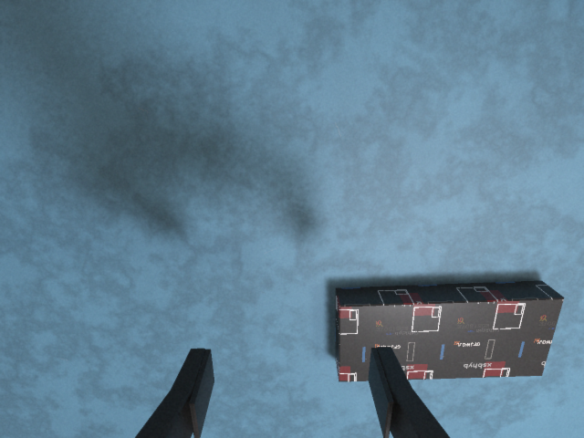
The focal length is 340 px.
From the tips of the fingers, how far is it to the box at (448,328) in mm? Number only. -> 129
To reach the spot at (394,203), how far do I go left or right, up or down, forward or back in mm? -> right 68, up 48 and forward 88
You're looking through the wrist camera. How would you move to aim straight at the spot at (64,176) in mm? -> left 145 and up 66
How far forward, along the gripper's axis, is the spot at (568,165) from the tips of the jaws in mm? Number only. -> 88
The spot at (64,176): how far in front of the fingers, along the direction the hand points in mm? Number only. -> 91
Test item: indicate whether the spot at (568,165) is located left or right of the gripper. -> right
